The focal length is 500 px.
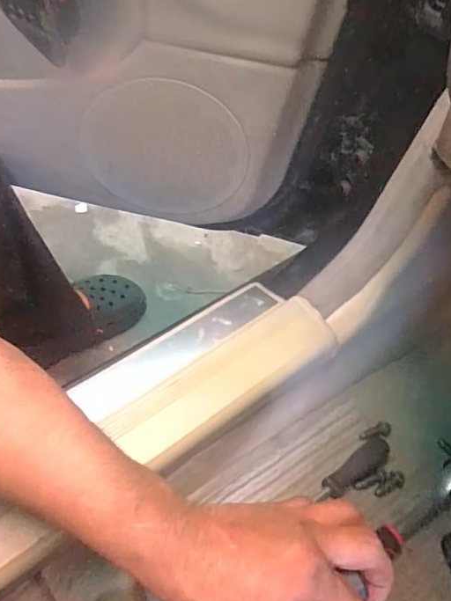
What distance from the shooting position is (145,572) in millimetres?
277

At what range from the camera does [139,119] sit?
415 millimetres

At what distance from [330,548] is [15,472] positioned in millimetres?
186

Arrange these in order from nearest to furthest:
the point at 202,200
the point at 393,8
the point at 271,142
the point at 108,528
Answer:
the point at 108,528
the point at 393,8
the point at 271,142
the point at 202,200

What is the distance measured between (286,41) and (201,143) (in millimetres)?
106

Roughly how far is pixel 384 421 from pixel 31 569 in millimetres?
389

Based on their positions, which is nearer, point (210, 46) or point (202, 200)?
point (210, 46)

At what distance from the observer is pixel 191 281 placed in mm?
938

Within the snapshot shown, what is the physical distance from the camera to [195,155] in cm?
44.1

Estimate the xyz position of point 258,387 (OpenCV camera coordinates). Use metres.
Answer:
(0.029, 0.078, 0.458)

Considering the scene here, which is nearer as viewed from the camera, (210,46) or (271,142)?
(210,46)

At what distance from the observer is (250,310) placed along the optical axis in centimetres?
52.5

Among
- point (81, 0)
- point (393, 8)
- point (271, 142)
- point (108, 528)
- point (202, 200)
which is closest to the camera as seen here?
point (108, 528)

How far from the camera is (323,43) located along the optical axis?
1.230 feet

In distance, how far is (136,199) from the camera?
49.5 cm

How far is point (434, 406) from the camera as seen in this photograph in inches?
24.68

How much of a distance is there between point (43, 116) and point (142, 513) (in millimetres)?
326

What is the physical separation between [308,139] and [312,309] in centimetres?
18.0

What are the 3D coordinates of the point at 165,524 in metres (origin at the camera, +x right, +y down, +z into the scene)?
(-0.034, 0.126, 0.284)

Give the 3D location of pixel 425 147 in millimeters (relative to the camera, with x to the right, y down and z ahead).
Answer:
(156, -121, 407)

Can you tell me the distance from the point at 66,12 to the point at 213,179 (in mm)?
180

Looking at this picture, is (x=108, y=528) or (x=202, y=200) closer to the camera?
(x=108, y=528)

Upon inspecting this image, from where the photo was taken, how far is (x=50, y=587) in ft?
1.288
